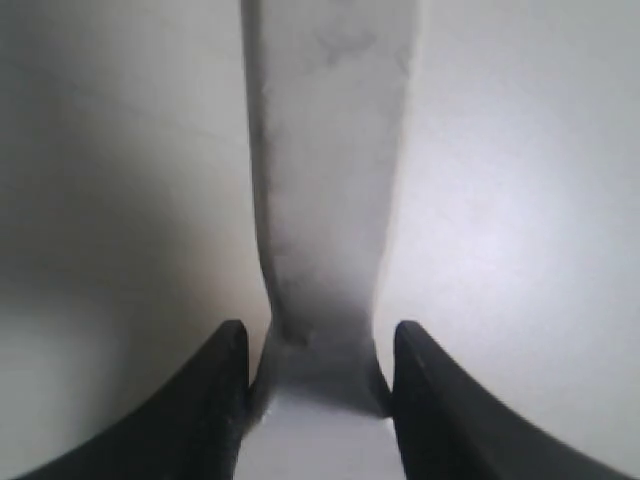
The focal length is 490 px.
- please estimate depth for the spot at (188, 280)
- 0.134m
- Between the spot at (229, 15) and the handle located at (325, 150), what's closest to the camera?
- The handle located at (325, 150)
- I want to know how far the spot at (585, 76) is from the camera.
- 0.168m
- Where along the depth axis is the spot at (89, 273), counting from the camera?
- 0.122m
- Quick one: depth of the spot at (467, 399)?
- 0.083m
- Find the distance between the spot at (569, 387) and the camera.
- 0.242m
